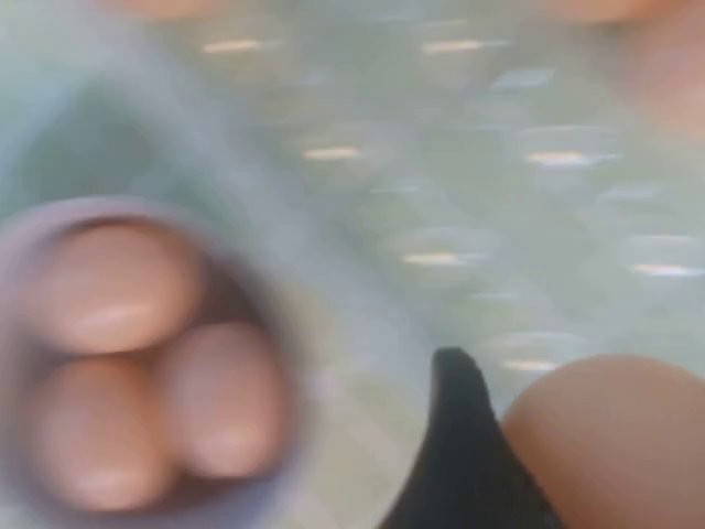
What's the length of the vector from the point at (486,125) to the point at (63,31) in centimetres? 16.5 cm
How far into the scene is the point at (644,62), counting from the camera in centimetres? 20.8 cm
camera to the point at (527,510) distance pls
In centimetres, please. 6.6 cm
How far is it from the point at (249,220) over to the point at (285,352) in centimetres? 5.4 cm
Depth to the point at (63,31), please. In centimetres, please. 25.8 cm
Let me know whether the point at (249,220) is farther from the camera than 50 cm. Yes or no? no
